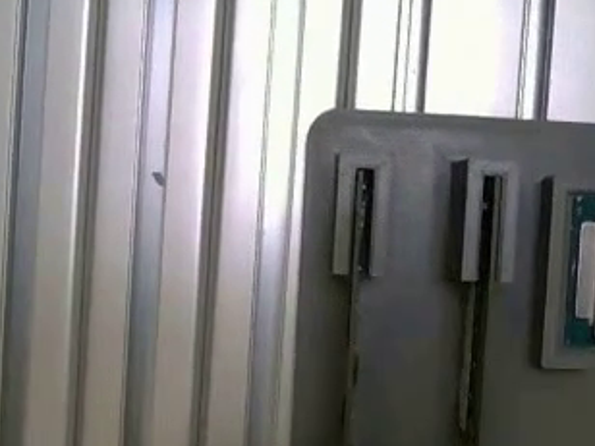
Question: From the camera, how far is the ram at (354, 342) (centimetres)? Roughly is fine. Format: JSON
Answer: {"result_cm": 21}

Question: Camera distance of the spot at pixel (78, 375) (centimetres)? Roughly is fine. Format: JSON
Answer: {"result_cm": 25}

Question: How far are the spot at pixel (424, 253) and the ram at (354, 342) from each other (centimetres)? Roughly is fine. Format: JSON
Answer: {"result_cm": 4}

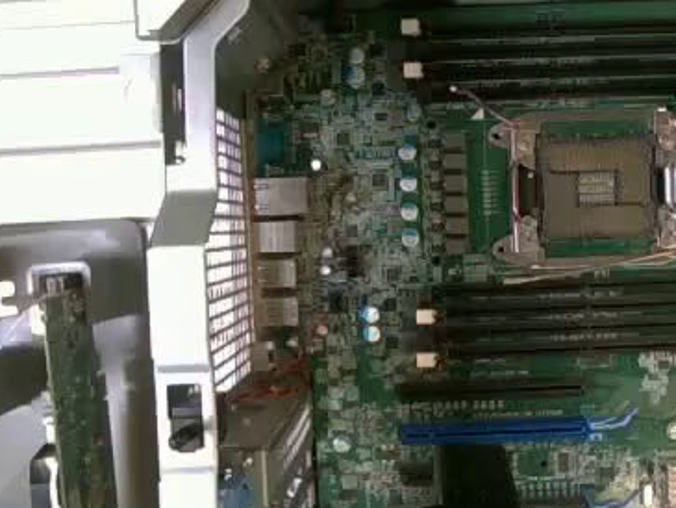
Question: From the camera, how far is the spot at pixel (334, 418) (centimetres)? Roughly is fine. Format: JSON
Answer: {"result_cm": 36}

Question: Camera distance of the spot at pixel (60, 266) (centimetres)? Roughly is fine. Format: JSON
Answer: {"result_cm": 35}

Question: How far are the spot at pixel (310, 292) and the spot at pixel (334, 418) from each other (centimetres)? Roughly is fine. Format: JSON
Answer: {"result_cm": 6}

